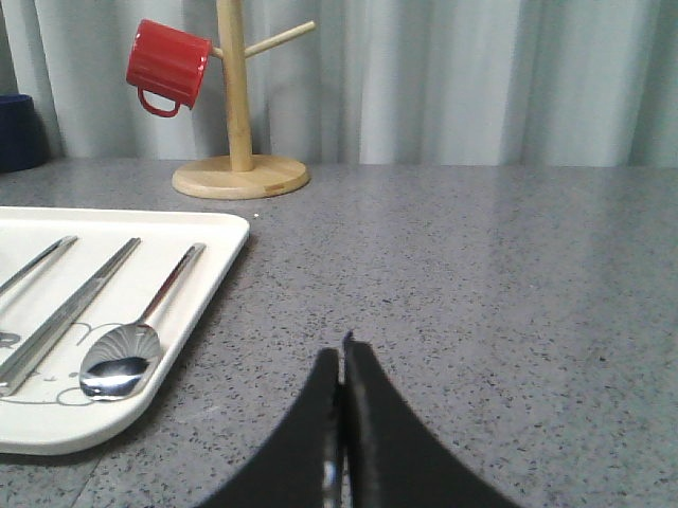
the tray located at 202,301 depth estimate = 311 mm
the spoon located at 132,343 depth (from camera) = 272 mm
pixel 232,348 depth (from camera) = 290 mm
